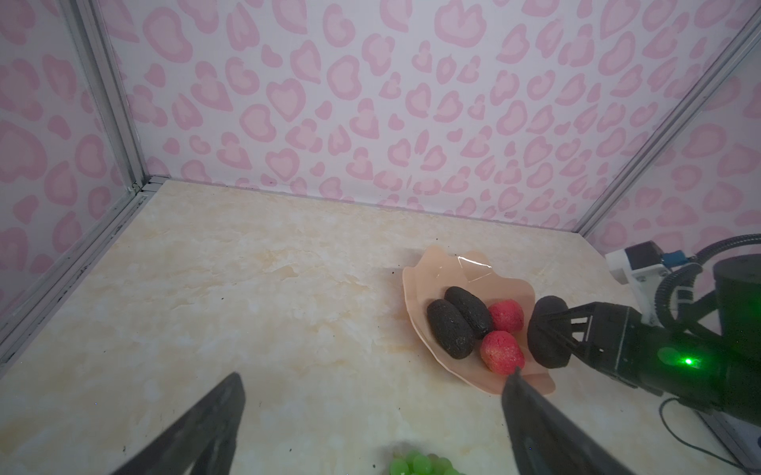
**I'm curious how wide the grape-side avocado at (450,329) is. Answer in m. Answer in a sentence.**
The true width of the grape-side avocado at (450,329) is 0.050 m.

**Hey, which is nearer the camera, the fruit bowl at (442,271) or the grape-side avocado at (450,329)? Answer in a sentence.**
In the depth comparison of the fruit bowl at (442,271) and the grape-side avocado at (450,329), the closer one is the grape-side avocado.

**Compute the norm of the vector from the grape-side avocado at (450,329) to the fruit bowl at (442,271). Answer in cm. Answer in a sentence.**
Taking depth into account, the grape-side avocado at (450,329) and the fruit bowl at (442,271) are 12.9 cm apart.

